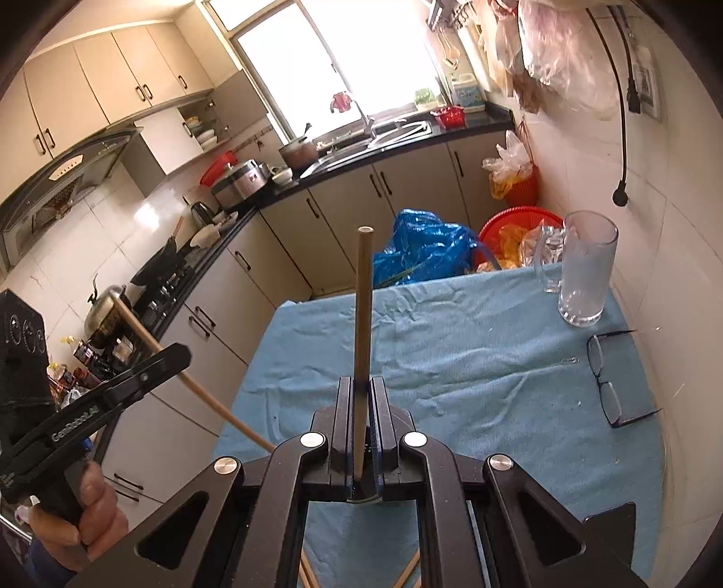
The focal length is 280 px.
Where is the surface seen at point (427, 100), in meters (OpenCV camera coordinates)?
(0.428, -1.276, 1.270)

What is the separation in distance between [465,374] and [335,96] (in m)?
1.543

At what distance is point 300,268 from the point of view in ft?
5.791

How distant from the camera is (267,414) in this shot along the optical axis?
0.445 meters

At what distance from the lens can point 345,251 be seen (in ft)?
5.229

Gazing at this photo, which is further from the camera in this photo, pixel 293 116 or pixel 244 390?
pixel 293 116

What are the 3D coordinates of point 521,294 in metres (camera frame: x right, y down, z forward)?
(0.271, -0.030, 0.398)

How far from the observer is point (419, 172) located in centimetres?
115.5

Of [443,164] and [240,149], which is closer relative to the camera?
[443,164]

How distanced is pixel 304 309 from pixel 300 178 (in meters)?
1.061

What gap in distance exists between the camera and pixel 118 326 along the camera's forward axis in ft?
2.738

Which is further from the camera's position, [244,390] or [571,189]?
[571,189]

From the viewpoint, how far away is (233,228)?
129.2cm

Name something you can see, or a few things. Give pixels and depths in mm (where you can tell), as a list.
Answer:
- glass mug (585,267)
- blue plastic bag (425,253): 701 mm

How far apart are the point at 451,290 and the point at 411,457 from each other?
431 mm

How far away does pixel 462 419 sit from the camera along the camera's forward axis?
314 millimetres

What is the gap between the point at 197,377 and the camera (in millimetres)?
997

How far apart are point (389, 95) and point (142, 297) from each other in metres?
1.834
